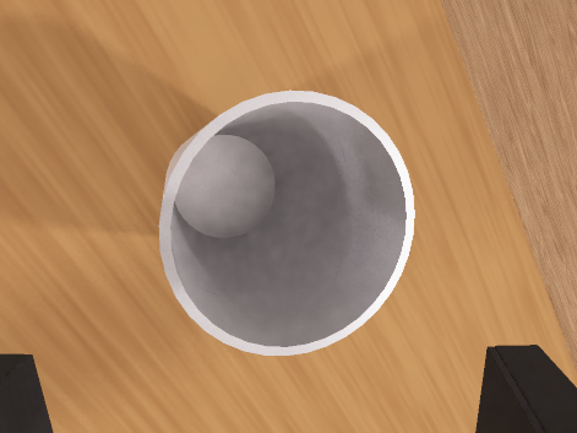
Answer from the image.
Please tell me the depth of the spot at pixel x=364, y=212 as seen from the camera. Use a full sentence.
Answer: The distance from the camera to the spot at pixel x=364, y=212 is 18.4 cm.
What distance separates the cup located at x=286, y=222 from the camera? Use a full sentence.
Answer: In this image, the depth of the cup located at x=286, y=222 is roughly 23.8 cm.
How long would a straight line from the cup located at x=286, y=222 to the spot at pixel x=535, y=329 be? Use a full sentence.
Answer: The real-world distance between the cup located at x=286, y=222 and the spot at pixel x=535, y=329 is approximately 21.4 cm.
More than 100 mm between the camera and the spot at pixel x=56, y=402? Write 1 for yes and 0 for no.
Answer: 1
